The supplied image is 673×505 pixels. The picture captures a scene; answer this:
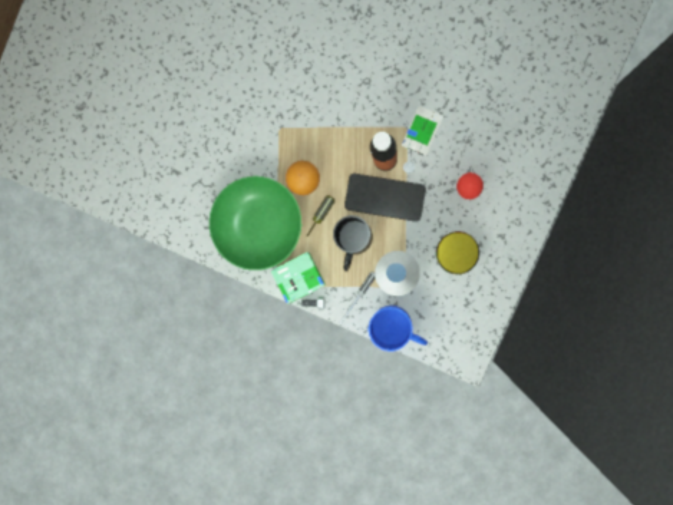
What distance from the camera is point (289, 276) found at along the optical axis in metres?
1.15

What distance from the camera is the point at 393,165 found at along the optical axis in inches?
45.09

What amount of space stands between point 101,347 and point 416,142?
1565mm

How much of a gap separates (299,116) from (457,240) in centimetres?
40.6

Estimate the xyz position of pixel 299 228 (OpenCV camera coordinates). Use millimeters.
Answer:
(-73, -46, 1148)

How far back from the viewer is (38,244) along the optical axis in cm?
222.8

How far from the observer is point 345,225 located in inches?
46.06

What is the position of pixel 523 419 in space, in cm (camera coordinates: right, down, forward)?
(65.9, 58.9, 197.9)

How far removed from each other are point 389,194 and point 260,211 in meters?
0.27

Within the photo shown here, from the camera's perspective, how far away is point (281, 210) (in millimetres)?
1185

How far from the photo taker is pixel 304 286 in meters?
1.15

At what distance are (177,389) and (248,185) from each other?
1229 millimetres

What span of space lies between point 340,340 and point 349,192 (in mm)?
1004

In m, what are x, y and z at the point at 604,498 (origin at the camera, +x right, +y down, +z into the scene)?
(0.940, 0.861, 1.932)

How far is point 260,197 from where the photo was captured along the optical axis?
1.19 m

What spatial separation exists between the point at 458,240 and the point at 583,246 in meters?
0.58

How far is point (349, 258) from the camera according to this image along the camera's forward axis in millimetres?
1095

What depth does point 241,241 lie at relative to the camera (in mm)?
1194
